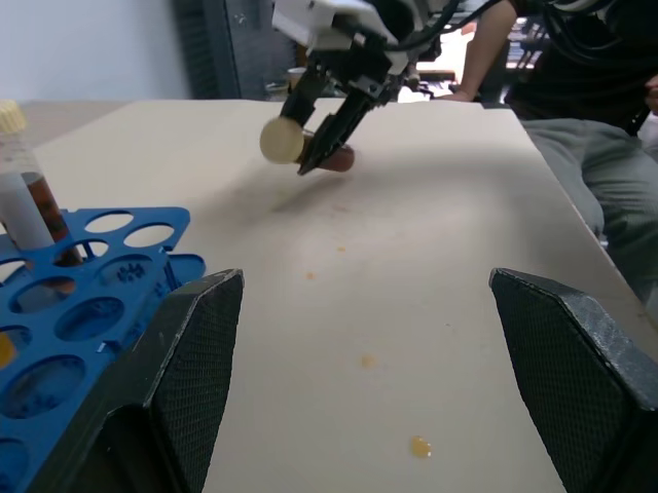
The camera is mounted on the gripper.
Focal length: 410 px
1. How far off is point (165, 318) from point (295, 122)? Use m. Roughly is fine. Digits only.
0.27
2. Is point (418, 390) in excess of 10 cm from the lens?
Yes
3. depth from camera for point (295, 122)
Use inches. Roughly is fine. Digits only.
12
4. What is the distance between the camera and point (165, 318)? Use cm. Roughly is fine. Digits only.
7
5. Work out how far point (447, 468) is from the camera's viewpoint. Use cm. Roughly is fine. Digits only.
15
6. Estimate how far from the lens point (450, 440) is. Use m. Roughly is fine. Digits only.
0.16
